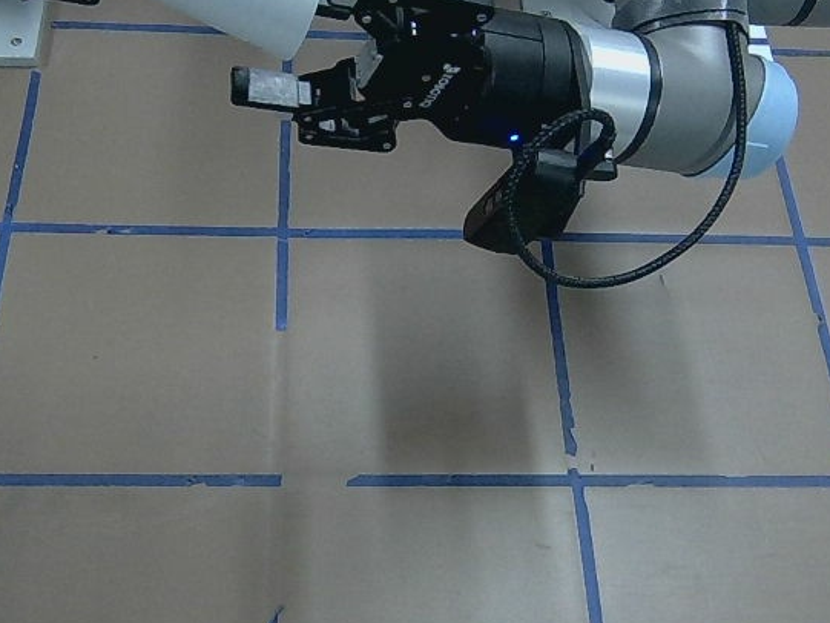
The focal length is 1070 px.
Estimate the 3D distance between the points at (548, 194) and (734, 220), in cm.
52.4
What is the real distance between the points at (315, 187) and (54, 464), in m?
0.343
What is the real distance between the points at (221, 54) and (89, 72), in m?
0.131
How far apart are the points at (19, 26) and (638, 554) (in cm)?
76.8
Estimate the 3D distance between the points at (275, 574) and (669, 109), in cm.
44.7
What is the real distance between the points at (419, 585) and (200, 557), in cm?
16.9
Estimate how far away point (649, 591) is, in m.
0.823
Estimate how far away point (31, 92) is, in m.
1.037
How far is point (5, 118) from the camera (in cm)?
102.5
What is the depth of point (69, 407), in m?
0.874
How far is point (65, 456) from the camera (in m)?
0.856
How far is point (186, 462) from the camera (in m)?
0.858
